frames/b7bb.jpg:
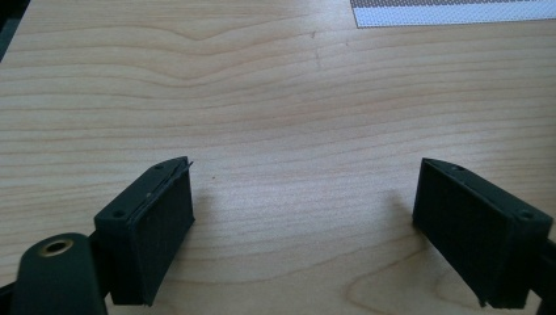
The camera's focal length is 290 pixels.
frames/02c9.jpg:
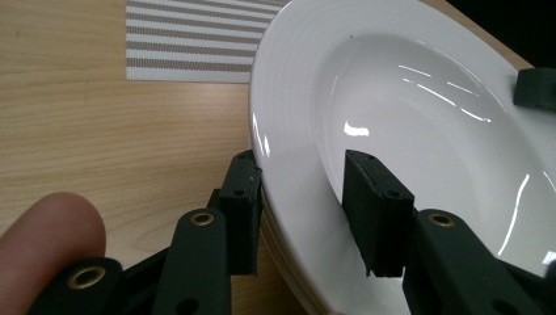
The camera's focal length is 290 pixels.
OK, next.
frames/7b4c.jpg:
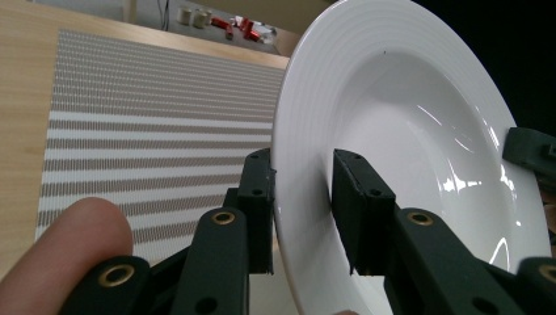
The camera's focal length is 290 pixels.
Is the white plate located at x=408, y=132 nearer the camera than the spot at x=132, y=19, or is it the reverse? white plate located at x=408, y=132
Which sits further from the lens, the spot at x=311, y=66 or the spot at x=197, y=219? spot at x=197, y=219
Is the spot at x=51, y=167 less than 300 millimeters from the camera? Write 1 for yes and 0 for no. 1
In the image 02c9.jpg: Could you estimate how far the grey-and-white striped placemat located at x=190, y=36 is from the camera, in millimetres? 250
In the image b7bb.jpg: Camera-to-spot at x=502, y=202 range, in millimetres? 63
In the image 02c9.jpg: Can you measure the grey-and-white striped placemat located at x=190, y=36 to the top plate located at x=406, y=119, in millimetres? 192
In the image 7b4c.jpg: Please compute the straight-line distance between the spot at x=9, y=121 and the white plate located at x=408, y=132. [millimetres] 293
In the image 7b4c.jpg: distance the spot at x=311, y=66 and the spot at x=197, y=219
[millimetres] 160
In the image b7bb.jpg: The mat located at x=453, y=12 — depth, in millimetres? 146
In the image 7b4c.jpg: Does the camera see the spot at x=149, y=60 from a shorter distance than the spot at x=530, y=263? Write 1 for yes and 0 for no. 0
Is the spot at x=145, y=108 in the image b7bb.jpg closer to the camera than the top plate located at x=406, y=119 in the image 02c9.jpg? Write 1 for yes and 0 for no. 1
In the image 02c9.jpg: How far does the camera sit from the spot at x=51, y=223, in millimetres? 61
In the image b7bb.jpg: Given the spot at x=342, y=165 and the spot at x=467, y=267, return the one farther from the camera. spot at x=342, y=165
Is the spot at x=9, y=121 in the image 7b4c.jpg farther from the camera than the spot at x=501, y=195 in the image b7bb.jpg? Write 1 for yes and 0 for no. 1
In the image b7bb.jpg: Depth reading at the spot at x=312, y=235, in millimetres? 99
